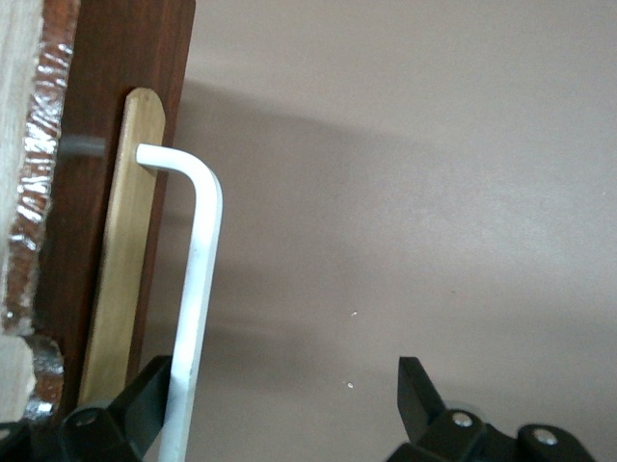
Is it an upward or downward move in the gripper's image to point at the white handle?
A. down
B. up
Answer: B
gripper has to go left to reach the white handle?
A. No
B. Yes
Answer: B
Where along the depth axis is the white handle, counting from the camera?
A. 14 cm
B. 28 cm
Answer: A
